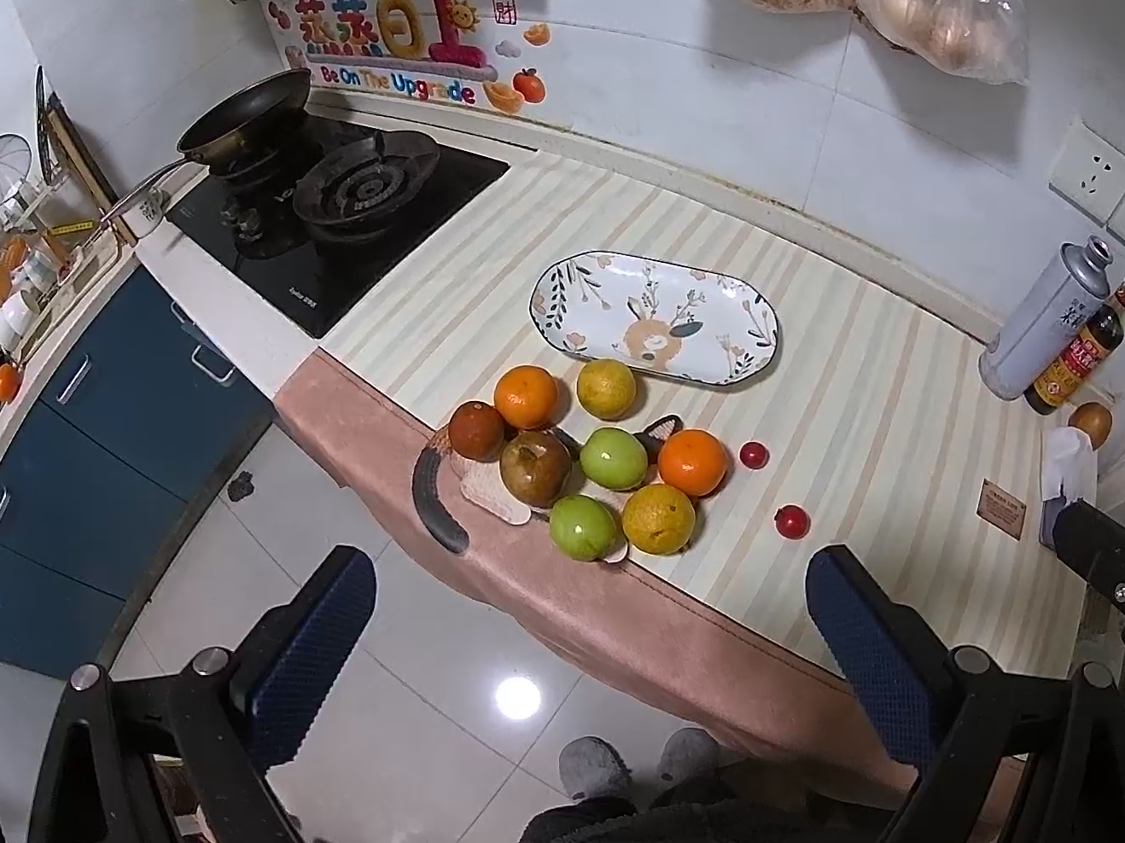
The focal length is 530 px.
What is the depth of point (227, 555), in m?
1.234
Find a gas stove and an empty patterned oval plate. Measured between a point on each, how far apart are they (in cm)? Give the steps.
Gas stove: at (329, 218), depth ≈ 68.1 cm
Empty patterned oval plate: at (653, 318), depth ≈ 59.4 cm
Gap in the image plane ≈ 49.4 cm
Depth gap = 68.1 − 59.4 = 8.7 cm
Straight-line distance = √(gap in the image plane² + depth gap²) = √(49.4² + 8.7²) = 50.2 cm
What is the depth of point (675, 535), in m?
0.425
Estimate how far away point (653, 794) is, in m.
0.929
